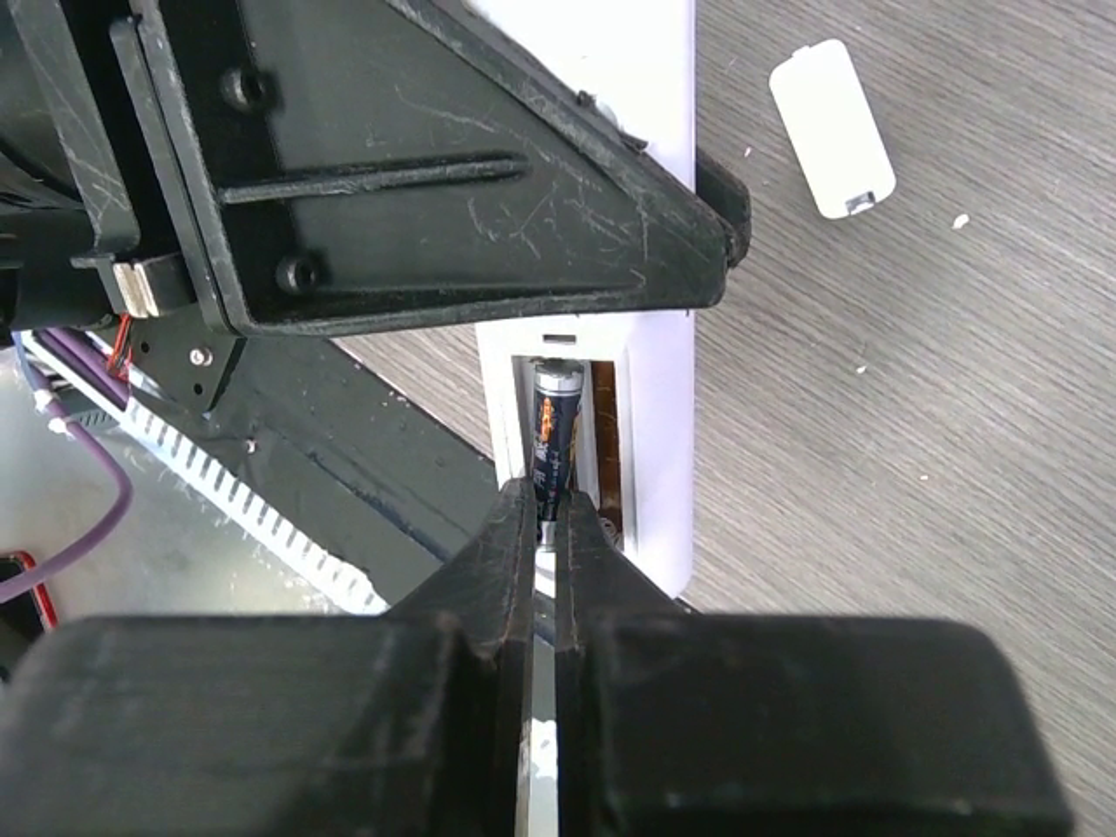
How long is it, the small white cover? 62 mm
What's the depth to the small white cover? 245 mm
